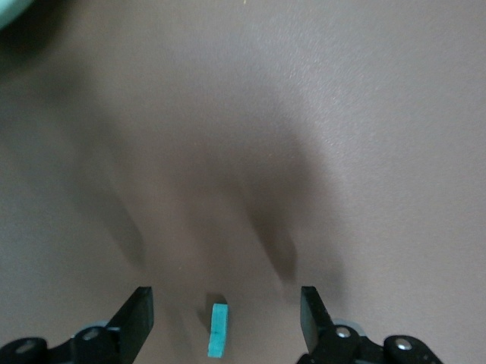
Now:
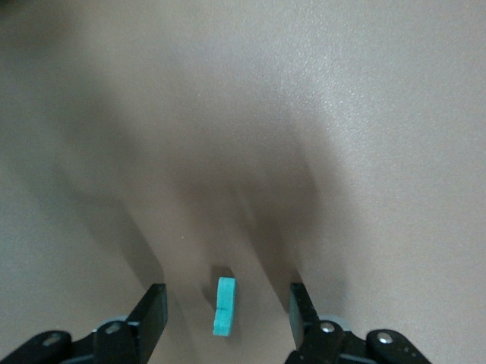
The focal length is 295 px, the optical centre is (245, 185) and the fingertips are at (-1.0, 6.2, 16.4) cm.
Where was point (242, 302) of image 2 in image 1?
[234, 325]
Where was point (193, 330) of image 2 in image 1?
[189, 351]
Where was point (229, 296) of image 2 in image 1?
[222, 321]
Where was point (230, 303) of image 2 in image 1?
[223, 328]
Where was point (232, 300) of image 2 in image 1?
[225, 325]
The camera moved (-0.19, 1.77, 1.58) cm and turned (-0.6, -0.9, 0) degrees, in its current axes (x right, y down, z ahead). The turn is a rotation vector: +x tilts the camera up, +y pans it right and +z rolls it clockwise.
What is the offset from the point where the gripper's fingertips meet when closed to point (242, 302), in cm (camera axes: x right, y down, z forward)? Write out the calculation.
Same point in image 1: (234, 325)
Lens distortion: small
With the camera's turn undone = (234, 325) rotated by (0.6, 0.9, 0) degrees = (239, 321)
Parallax in y = 321 - 302 = 19 px
Pixels from centre = 321 - 185 = 136 px
Depth = (focal length * move down - pixels from centre * move ahead) / parallax = (295 * 1.77 - 136 * 1.58) / 19 = (522.15 - 214.88) / 19 = 307.27 / 19 = 16.2 cm
Right of the camera = (x - centre x) * depth / focal length = (242 - 245) * 16.2 / 295 = -0.2 cm
Down from the camera = (y - centre y) * depth / focal length = (302 - 185) * 16.2 / 295 = 6.4 cm
Offset = (right, down, depth) - fingertips = (-0.2, 6.4, 16.2) - (-1.0, 6.2, 16.4) = (0.8, 0.2, -0.2) cm
If I closed now, would that point be between the fingertips? yes
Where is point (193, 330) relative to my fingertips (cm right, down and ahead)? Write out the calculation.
Same point in image 1: (189, 351)
Lens distortion: small
With the camera's turn undone = (189, 351) rotated by (0.6, 0.9, 0) degrees = (194, 346)
Parallax in y = 346 - 330 = 16 px
Pixels from centre = 346 - 185 = 161 px
Depth = (focal length * move down - pixels from centre * move ahead) / parallax = (295 * 1.77 - 161 * 1.58) / 16 = (522.15 - 254.38) / 16 = 267.77 / 16 = 16.7 cm
Right of the camera = (x - centre x) * depth / focal length = (193 - 245) * 16.7 / 295 = -2.9 cm
Down from the camera = (y - centre y) * depth / focal length = (330 - 185) * 16.7 / 295 = 8.2 cm
Offset = (right, down, depth) - fingertips = (-2.9, 8.2, 16.7) - (-1.0, 6.2, 16.4) = (-1.9, 2.0, 0.3) cm
If I closed now, would that point be between the fingertips? no
